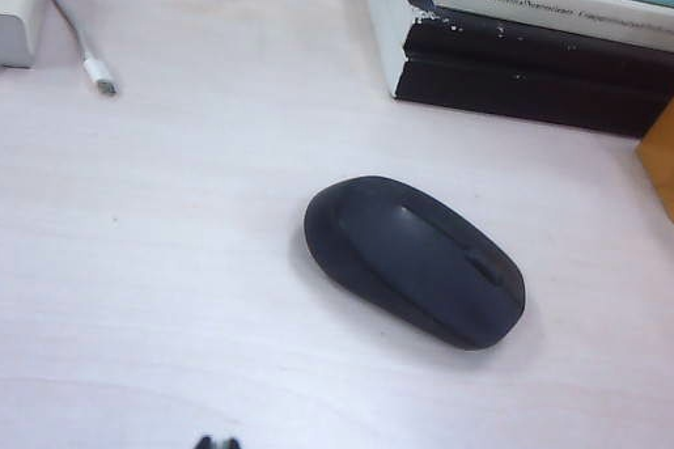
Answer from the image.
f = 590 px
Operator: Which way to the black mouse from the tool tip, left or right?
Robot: right
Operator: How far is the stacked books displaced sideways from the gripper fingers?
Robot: right by 158 millimetres
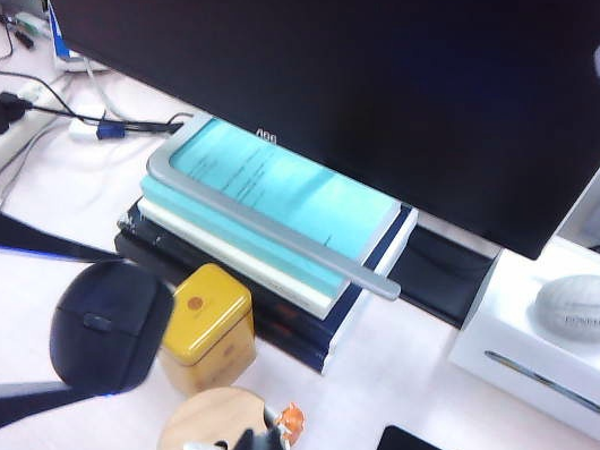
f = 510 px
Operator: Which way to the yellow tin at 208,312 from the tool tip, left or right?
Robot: left
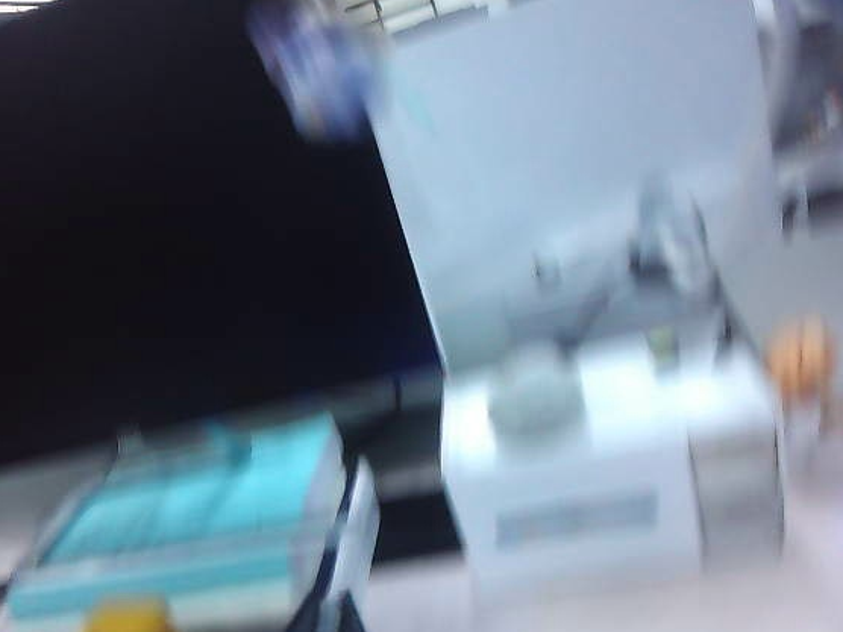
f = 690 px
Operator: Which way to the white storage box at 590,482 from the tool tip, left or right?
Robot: right
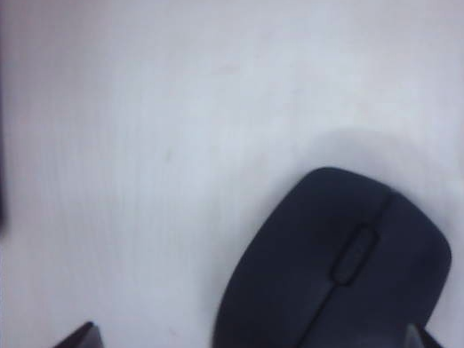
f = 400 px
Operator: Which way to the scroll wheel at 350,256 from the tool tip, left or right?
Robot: right
